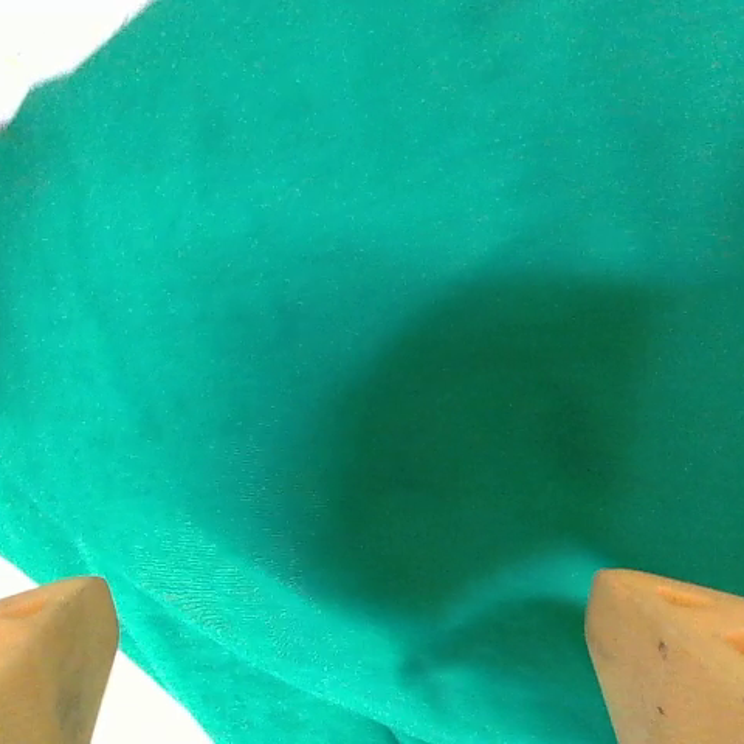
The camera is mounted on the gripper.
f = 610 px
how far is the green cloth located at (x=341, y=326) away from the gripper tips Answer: Approximately 6.9 centimetres.
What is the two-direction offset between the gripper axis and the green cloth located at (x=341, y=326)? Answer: 0.1 centimetres left, then 2.1 centimetres up.
